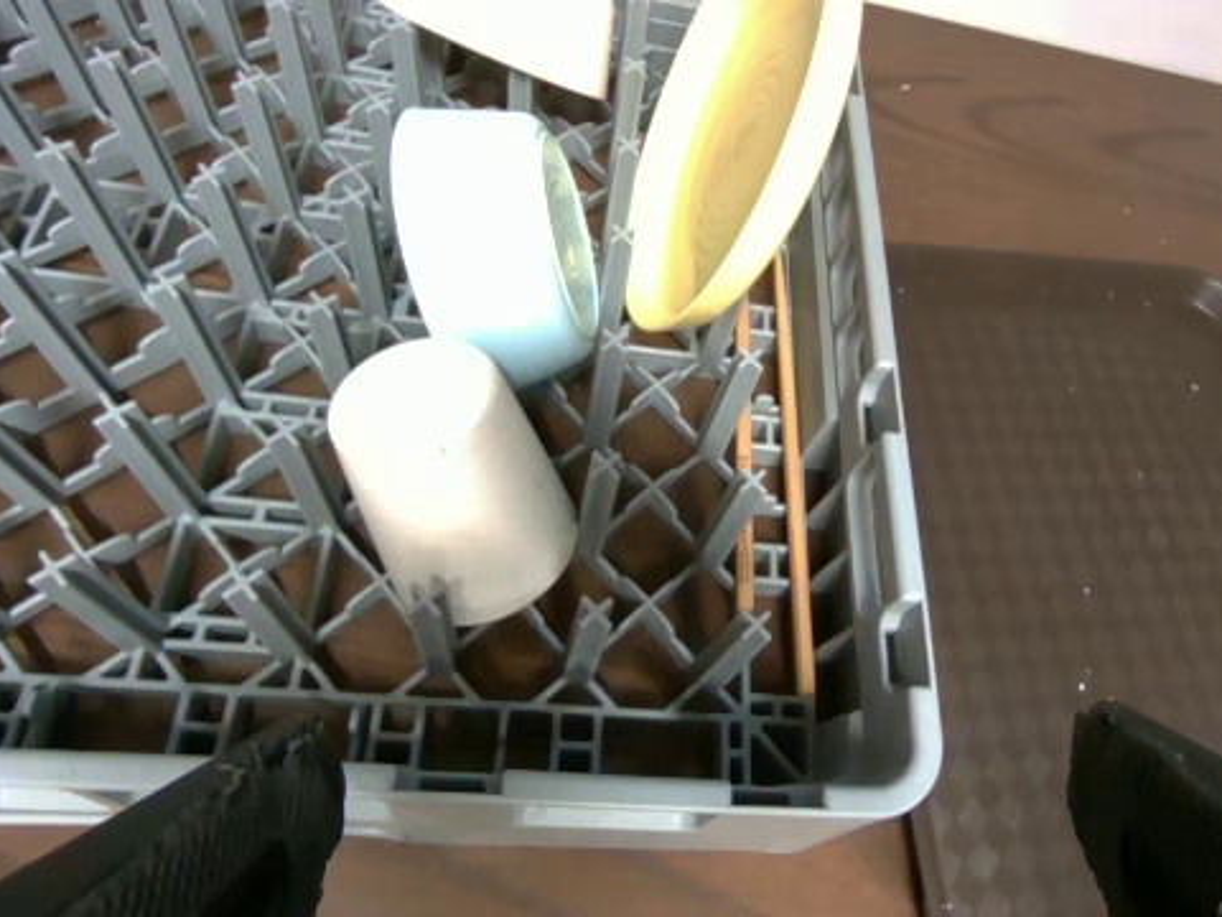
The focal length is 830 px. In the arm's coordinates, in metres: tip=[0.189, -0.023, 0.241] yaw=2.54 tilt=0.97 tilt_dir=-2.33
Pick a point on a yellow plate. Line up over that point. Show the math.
Yellow plate: pixel (749, 110)
Spot straight below the gripper: (544, 858)
Error right in the picture: about 0.054 m
Error up in the picture: about 0.293 m
Picture right, in the arm's axes = (cos(yaw), sin(yaw)) = (cos(2.54), sin(2.54)) = (-0.824, 0.566)
Picture up, in the arm's axes = (-sin(yaw), cos(yaw)) = (-0.566, -0.824)
Move = error right * picture right + error up * picture up = 0.054 * (-0.824, 0.566) + 0.293 * (-0.566, -0.824) = (-0.210, -0.211) m
Target = tip + move = (0.189, -0.023) + (-0.210, -0.211) = (-0.021, -0.234) m
Distance to move = sqrt((-0.210)^2 + (-0.211)^2) = 0.298 m
Already lined up (within 0.02 m)? 0.298 >= 0.02, so no
